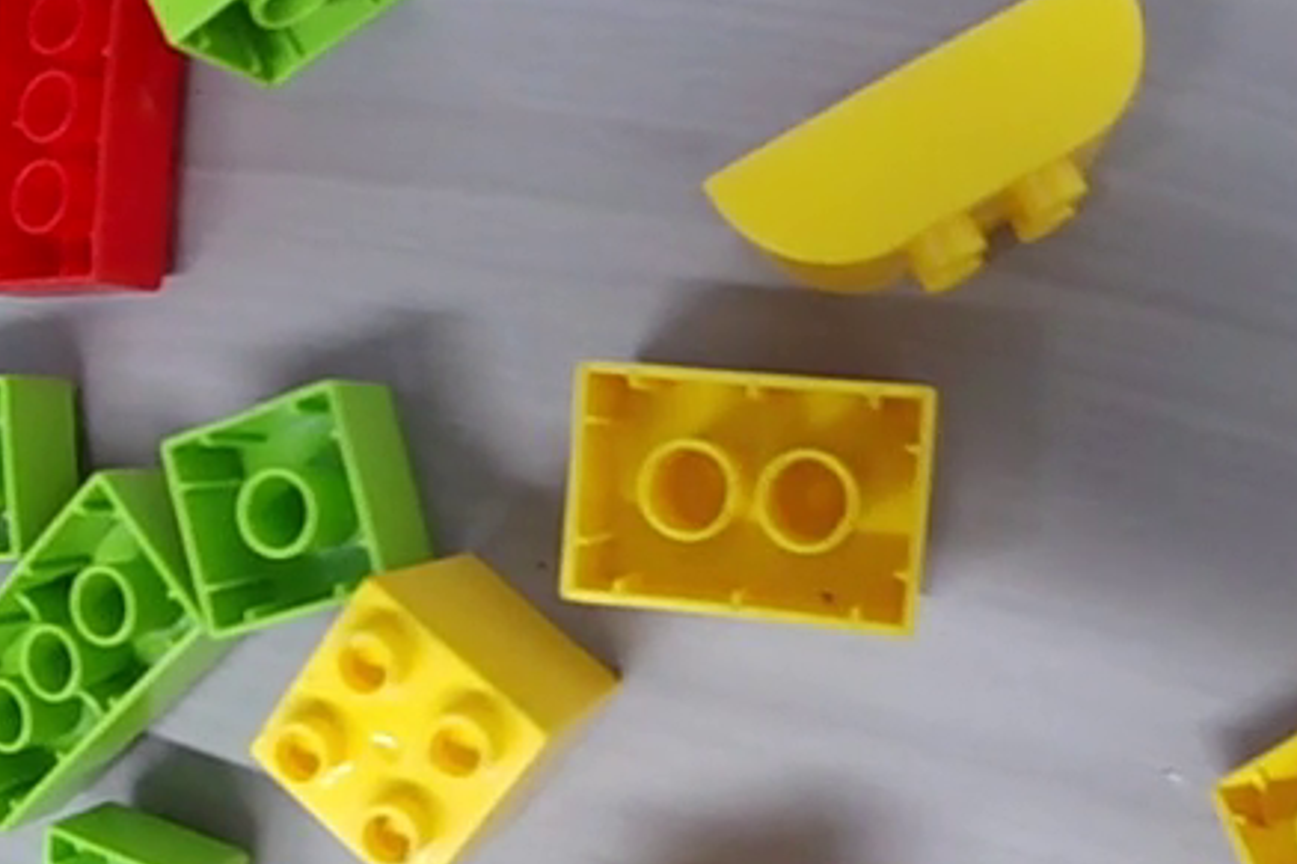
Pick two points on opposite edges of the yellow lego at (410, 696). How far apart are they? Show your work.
True size ≈ 3.1 cm
Endpoints: (333, 626), (515, 793)
Apparent size = √((515 − 333)² + (793 − 626)²) = 247 px
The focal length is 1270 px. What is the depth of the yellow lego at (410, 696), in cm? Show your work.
Distance from the camera = focal length × true size ÷ apparent size = 1270 × 3.1 ÷ 247 = 15.9 cm
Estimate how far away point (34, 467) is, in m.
0.206
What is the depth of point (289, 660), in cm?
21.2
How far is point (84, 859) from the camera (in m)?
0.208
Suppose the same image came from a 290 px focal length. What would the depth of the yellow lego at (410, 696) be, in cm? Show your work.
Distance from the camera = focal length × true size ÷ apparent size = 290 × 3.1 ÷ 247 = 3.6 cm
